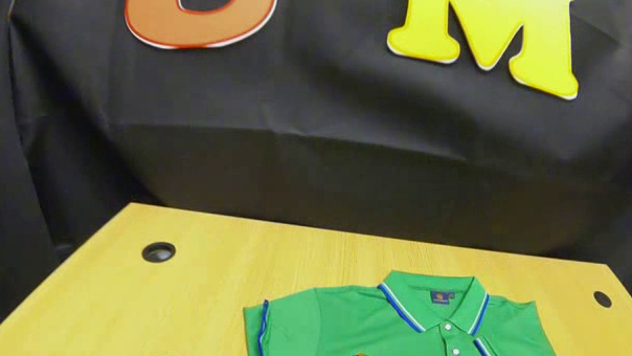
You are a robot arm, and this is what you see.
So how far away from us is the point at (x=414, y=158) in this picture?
Somewhere near 51.4 cm.
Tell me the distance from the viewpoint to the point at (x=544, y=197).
About 52.4 cm.
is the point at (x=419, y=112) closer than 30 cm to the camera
No.
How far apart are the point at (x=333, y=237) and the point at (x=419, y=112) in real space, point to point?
approx 26.7 cm
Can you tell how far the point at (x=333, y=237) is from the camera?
Close to 54.6 cm.
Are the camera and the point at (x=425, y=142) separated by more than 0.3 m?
Yes.
